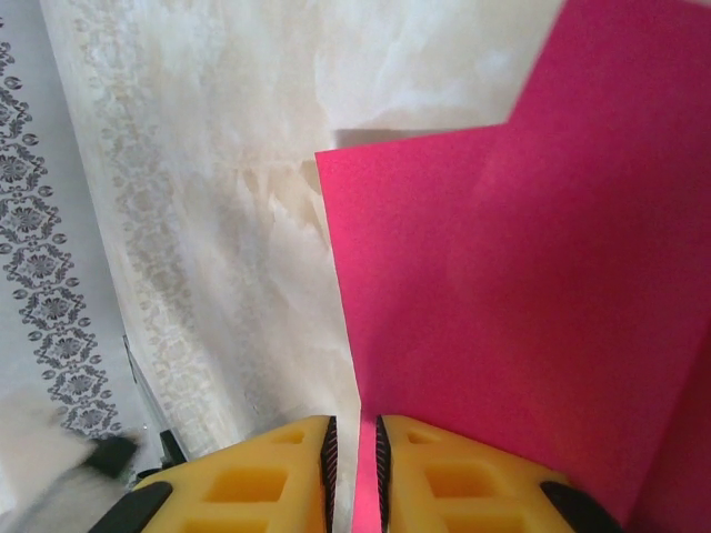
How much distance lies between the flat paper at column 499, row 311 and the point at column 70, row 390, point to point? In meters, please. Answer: 0.694 meters
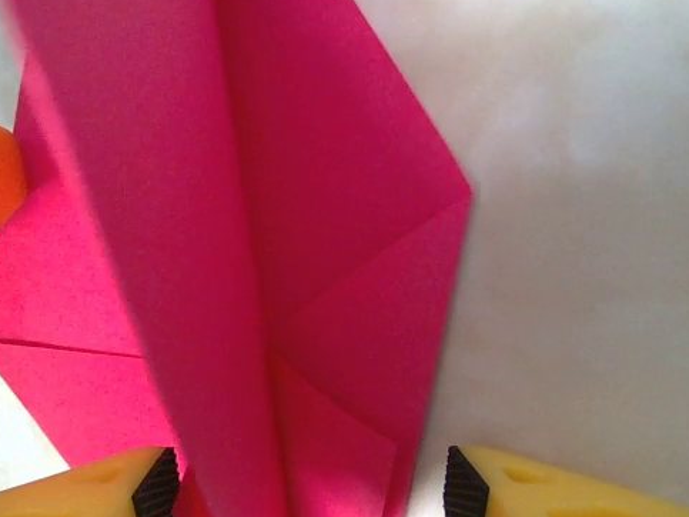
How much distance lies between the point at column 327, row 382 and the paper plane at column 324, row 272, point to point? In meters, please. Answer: 0.022 meters
